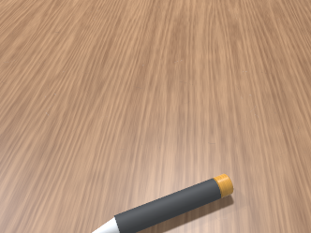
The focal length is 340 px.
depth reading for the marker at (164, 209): 22.6 cm
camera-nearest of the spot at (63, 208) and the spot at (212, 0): The spot at (63, 208)
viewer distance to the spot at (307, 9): 45.9 cm
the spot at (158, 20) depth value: 46.3 cm
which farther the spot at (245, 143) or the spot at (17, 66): The spot at (17, 66)
